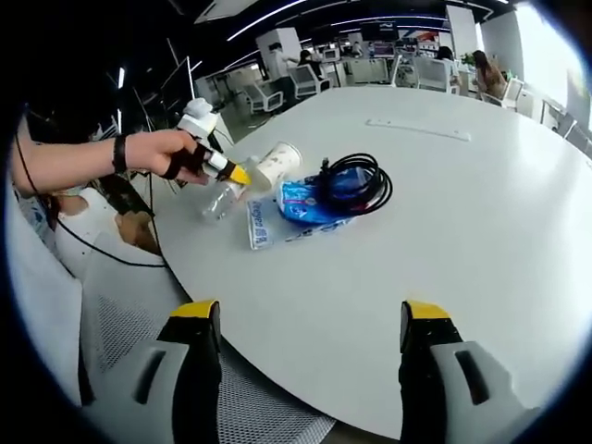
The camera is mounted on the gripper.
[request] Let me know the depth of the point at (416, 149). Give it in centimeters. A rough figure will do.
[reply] Close to 34 cm.
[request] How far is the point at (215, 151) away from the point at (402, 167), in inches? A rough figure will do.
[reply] approx 13 in
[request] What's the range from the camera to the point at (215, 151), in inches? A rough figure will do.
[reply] Somewhere near 12 in.
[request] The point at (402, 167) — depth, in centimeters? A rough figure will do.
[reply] Around 31 cm.
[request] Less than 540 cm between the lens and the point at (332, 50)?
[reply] yes
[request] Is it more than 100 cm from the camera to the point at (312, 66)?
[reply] yes
